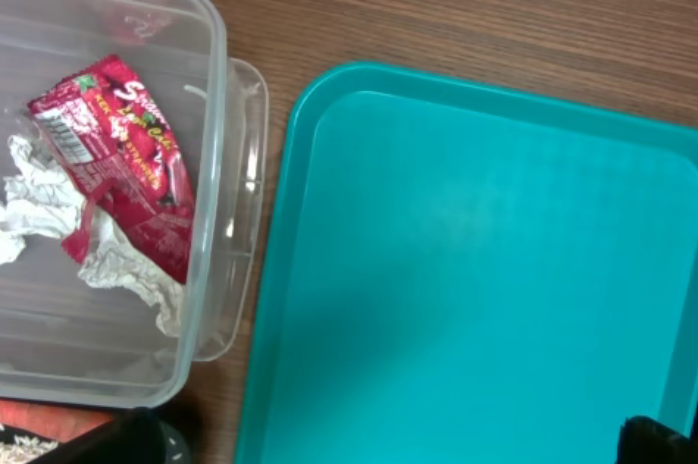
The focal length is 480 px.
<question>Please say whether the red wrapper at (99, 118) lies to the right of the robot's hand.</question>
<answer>No.</answer>
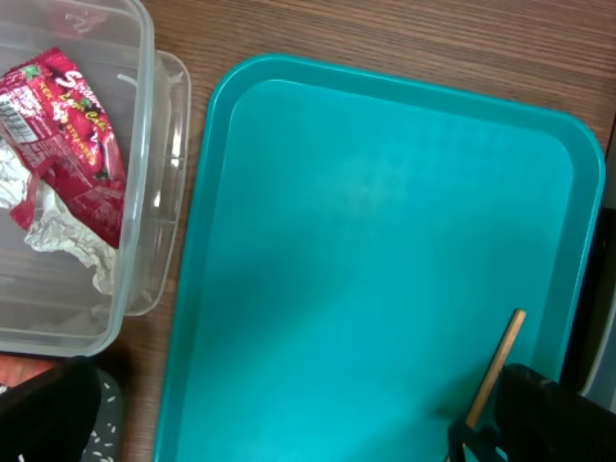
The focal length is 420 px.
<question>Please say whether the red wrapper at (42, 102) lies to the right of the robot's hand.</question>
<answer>No.</answer>
